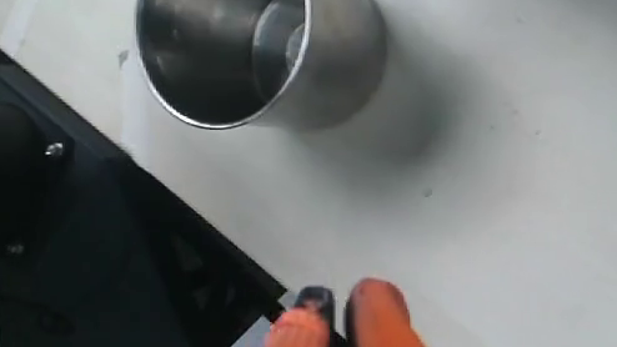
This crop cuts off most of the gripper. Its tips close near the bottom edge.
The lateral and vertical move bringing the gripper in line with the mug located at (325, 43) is 1 cm left and 3 cm up.
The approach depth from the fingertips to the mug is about 14 cm.
